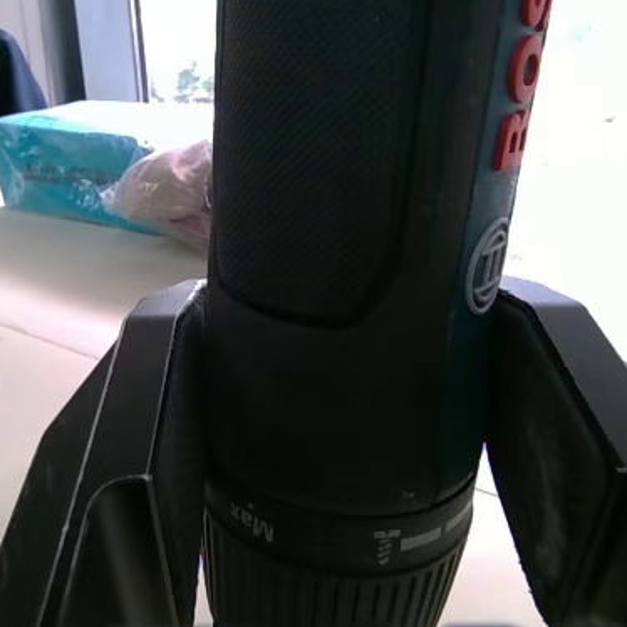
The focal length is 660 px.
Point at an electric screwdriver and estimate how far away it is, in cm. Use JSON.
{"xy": [371, 148], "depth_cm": 6.4}
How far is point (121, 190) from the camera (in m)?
0.542
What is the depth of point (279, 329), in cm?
7.4
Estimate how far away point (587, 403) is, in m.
0.062
